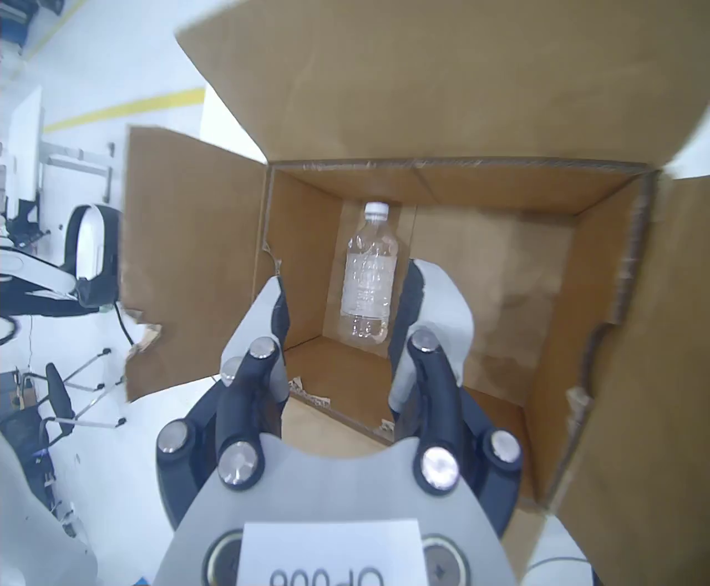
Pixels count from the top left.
Q1. What length does the bottle have?
A1. 179 millimeters

Q2. Jaw opening for the bottle?
A2. 65 millimeters

Q3. which one closer to camera, the box or the bottle?
A3. the box

Q4. how far between the bottle seen at x=368, y=276 and the box seen at x=444, y=83
A4. 227 millimeters

